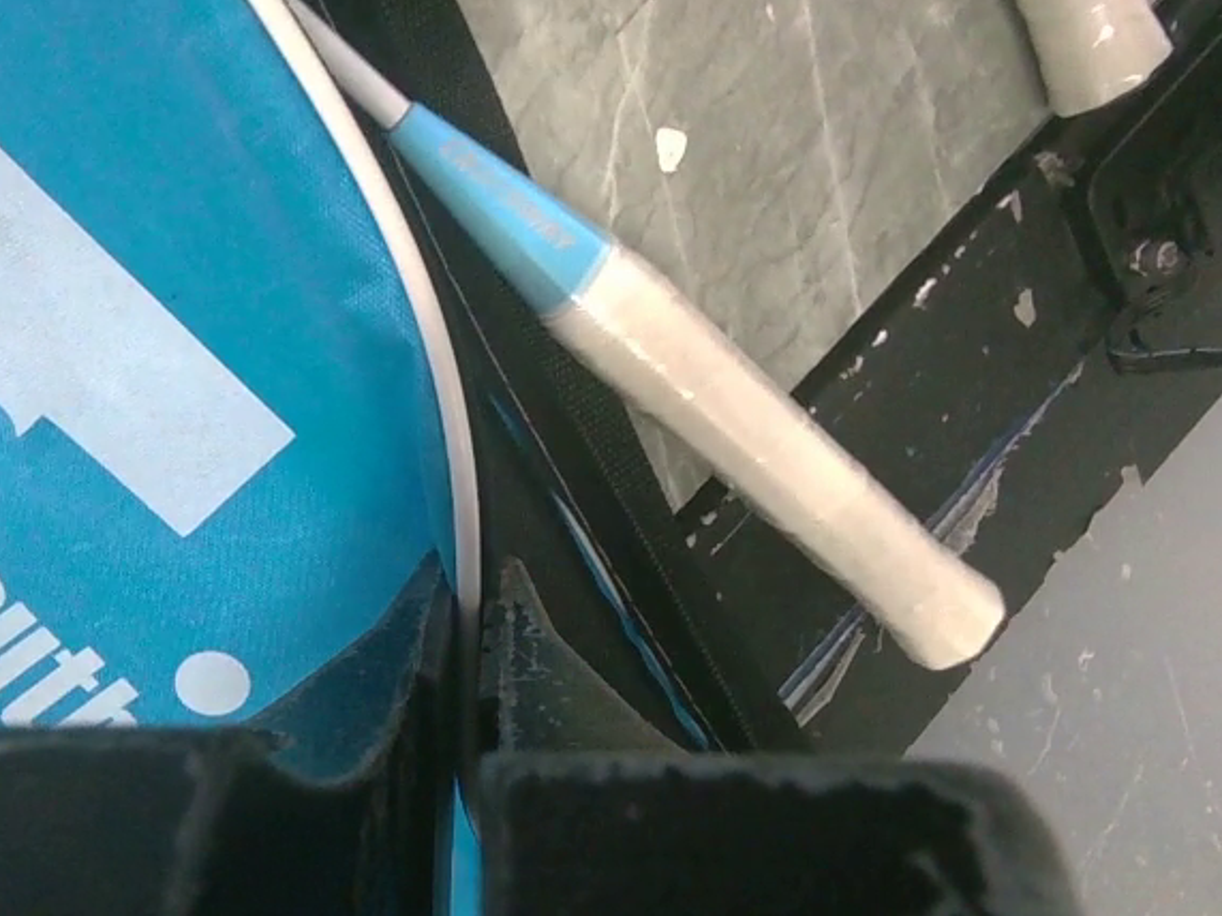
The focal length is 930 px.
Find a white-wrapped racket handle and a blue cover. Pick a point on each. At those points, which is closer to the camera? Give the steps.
White-wrapped racket handle: at (643, 339), depth ~ 17.6 cm
Blue cover: at (31, 480), depth ~ 14.6 cm
Depths: 14.6 < 17.6
Answer: blue cover
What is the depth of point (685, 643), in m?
0.233
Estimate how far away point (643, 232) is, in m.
0.221
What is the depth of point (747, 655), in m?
0.248
